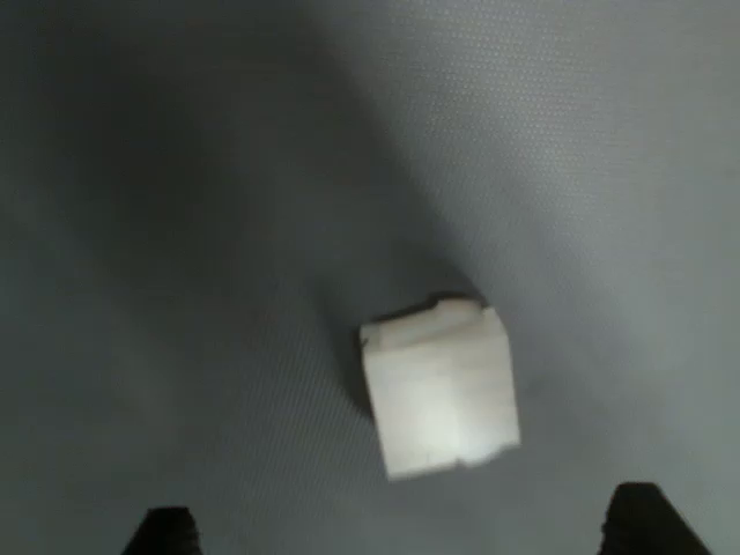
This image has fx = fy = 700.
Input: Is the spot at [370, 489] in excess of 0.07 metres from the lens? Write 1 for yes and 0 for no.
Output: 1
Input: terminal visible? Write 1 for yes and 0 for no.
Output: 1
Input: For my depth test, please say which of the spot at [155, 82] and the spot at [605, 359] is the farther object.
Output: The spot at [605, 359].
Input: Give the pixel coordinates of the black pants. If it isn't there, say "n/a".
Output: n/a
